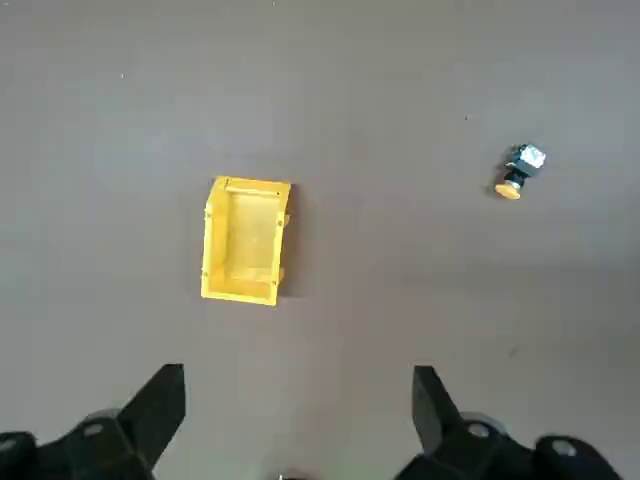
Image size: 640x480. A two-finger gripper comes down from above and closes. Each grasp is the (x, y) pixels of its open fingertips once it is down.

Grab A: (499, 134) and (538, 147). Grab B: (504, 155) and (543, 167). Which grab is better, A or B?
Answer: B

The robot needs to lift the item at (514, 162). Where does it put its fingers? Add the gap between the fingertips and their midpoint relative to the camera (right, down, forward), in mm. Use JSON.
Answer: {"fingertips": [[498, 196], [527, 142]], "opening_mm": 90, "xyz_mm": [292, -116, 591]}

